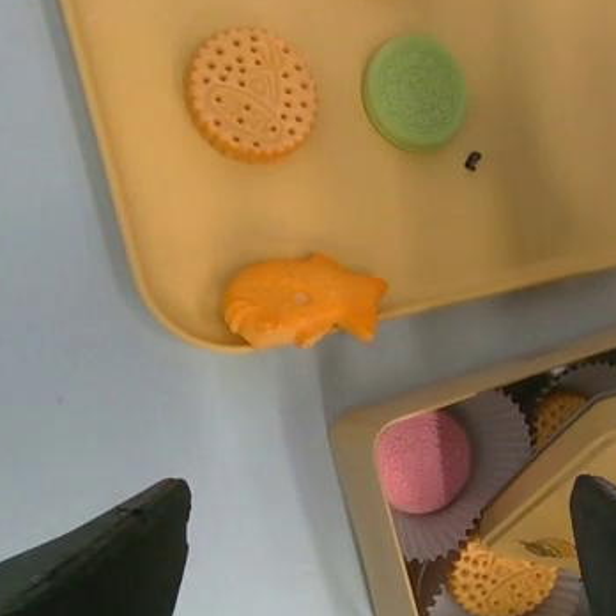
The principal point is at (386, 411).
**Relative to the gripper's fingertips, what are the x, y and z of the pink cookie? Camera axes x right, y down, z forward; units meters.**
(0.018, -0.002, 0.129)

